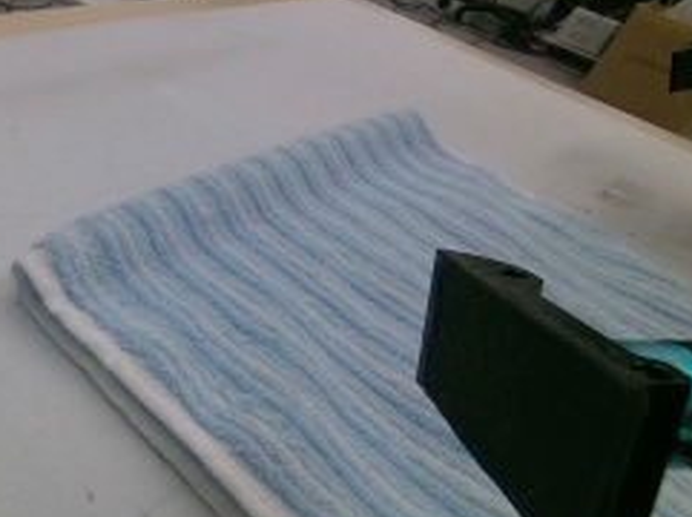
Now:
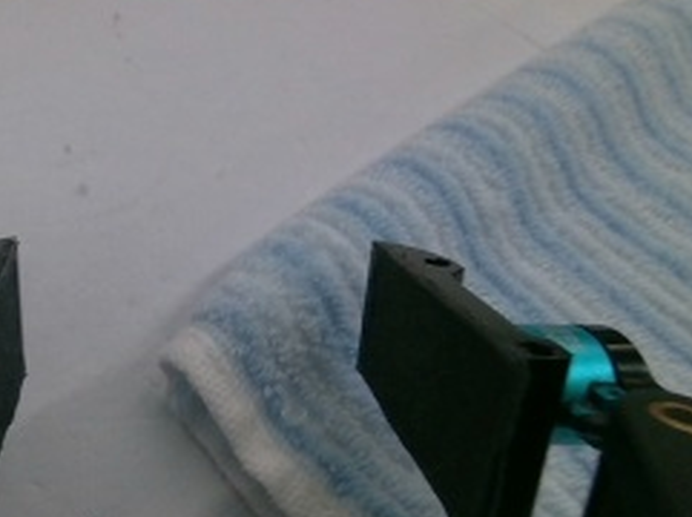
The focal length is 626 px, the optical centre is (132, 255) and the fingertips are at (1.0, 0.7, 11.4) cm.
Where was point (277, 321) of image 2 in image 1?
[73, 248]
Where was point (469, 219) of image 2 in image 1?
[192, 219]
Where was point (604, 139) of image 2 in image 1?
[282, 193]
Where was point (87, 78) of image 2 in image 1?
out of view
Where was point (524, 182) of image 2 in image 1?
[227, 206]
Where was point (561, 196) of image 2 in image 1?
[252, 217]
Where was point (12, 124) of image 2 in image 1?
out of view
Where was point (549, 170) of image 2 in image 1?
[245, 203]
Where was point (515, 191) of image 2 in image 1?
[221, 209]
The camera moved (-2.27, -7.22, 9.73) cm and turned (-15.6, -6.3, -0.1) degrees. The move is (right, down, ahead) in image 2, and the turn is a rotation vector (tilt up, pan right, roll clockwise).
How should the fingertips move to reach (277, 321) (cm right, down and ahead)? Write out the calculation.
In image 1: (73, 248)
Lens distortion: small
Without the rotation = (73, 248) rotated by (15.6, 6.3, 0.1) degrees = (142, 73)
Disparity in y = 73 − 321 = -248 px
Pixels from centre = 73 − 255 = -182 px
Depth = (focal length × move down − pixels from centre × move ahead) ÷ disparity = (626 × (-7.22) − (-182) × 9.73) ÷ (-248) = (-4519.72 − (-1770.86)) ÷ (-248) = -2748.86 ÷ (-248) = 11.1 cm
Right of the camera = (x − centre x) × depth ÷ focal length = (277 − 132) × 11.1 ÷ 626 = 2.6 cm
Down from the camera = (y − centre y) × depth ÷ focal length = (321 − 255) × 11.1 ÷ 626 = 1.2 cm
Offset = (right, down, depth) − fingertips = (2.6, 1.2, 11.1) − (1.0, 0.7, 11.4) = (1.6, 0.5, -0.3) cm
Would closing now pinch that exact spot? yes
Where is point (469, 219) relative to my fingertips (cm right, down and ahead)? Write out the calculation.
In image 1: (192, 219)
Lens distortion: small
Without the rotation = (192, 219) rotated by (15.6, 6.3, 0.1) degrees = (269, 39)
Disparity in x = 269 − 469 = -200 px
Pixels from centre = 269 − 132 = 137 px
Depth = (focal length × move right − pixels from centre × move ahead) ÷ disparity = (626 × (-2.27) − 137 × 9.73) ÷ (-200) = (-1421.02 − 1333.01) ÷ (-200) = -2754.03 ÷ (-200) = 13.8 cm
Right of the camera = (x − centre x) × depth ÷ focal length = (469 − 132) × 13.8 ÷ 626 = 7.4 cm
Down from the camera = (y − centre y) × depth ÷ focal length = (219 − 255) × 13.8 ÷ 626 = -0.8 cm
Offset = (right, down, depth) − fingertips = (7.4, -0.8, 13.8) − (1.0, 0.7, 11.4) = (6.4, -1.5, 2.4) cm
Would closing now pinch that exact spot? no
